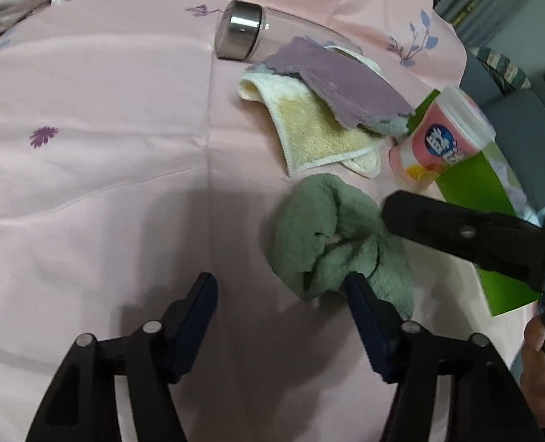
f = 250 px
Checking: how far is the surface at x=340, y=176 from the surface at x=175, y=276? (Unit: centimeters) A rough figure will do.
about 14 cm
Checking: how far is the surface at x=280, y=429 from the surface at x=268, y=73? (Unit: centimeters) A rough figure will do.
about 21 cm
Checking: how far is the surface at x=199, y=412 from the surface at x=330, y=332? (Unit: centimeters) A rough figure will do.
about 8 cm
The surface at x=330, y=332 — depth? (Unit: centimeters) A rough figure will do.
about 13 cm
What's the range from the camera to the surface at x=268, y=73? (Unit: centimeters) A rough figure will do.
about 15 cm
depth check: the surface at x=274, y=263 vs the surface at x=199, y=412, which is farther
the surface at x=274, y=263
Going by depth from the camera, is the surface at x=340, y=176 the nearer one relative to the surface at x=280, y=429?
no
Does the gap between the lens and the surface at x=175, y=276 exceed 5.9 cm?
yes
